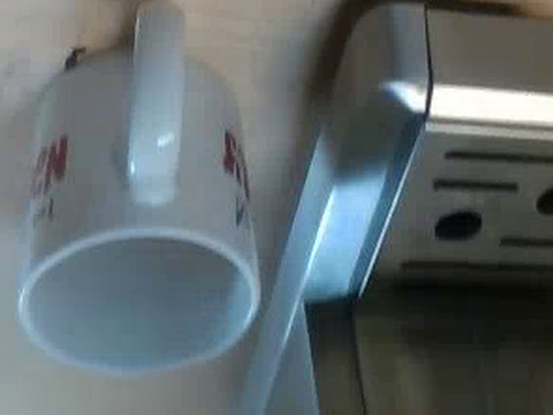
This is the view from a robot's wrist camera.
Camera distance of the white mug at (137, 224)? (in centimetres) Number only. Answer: 36.9
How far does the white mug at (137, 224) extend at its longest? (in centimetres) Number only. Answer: 12.0
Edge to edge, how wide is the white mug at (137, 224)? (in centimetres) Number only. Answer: 7.7
